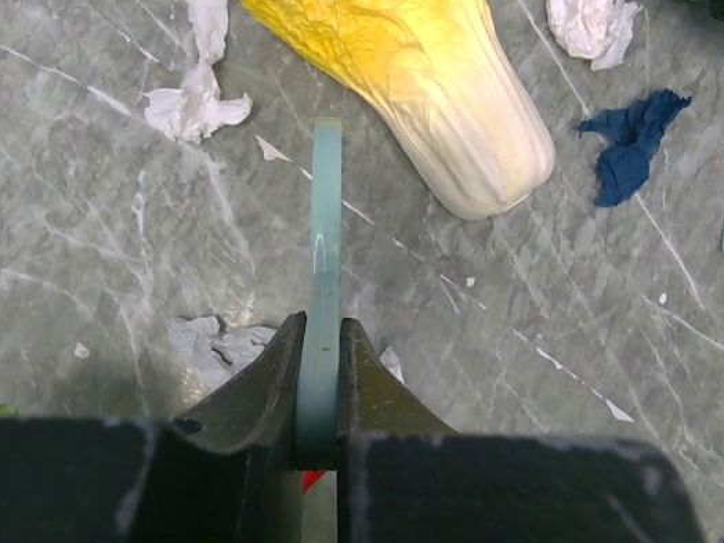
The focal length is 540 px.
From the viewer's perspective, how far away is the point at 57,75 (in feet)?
1.14

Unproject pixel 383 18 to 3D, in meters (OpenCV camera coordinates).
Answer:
(0.011, -0.134, 0.284)

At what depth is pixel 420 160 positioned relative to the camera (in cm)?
33.4

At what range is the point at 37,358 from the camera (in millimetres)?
335

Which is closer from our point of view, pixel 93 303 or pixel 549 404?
pixel 93 303

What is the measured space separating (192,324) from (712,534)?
38.8 centimetres

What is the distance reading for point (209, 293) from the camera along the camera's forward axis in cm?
35.1

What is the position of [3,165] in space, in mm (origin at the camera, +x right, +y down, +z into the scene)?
(-231, -68, 339)

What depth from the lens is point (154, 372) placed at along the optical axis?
34.3 cm

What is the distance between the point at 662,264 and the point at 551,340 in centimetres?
10.1

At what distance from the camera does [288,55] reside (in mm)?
366

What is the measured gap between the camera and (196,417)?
76 mm

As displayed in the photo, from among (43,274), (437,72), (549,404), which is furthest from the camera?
(549,404)

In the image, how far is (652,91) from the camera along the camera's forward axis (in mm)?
398

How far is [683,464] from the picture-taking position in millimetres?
383

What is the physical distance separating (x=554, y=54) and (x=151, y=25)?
0.28 metres

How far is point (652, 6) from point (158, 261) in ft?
1.32

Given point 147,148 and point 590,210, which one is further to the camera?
point 590,210

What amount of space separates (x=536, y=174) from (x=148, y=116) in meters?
0.25

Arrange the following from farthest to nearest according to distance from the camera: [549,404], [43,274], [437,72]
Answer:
[549,404]
[43,274]
[437,72]

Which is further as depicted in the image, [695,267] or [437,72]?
[695,267]

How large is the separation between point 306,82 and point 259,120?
42 millimetres

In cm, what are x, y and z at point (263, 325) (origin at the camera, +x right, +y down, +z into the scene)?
(-6.5, 3.5, 35.4)
